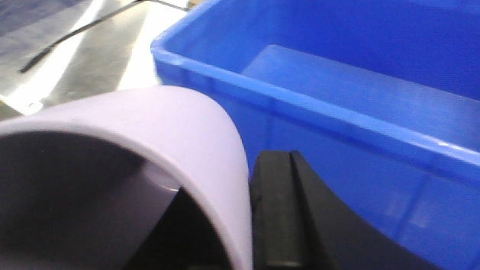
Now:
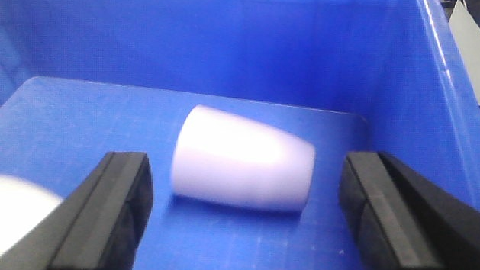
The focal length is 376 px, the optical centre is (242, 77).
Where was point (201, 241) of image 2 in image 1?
hidden
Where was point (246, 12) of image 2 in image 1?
[456, 22]
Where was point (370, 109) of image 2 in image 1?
out of view
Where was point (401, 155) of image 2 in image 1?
out of view
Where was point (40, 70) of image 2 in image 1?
[278, 40]
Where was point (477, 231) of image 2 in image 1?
on the gripper
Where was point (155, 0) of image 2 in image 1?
[391, 5]
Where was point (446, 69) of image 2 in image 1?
out of view
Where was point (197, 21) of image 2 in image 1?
[415, 23]
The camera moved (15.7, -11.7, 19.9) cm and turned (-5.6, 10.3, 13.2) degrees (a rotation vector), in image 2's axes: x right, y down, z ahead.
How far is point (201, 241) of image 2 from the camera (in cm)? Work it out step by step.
Same point in image 1: hidden, so can't triangulate
Depth by eye ~ 30.2 cm
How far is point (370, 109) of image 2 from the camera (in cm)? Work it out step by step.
Same point in image 1: out of view, so can't triangulate
Depth by eye ~ 36.4 cm
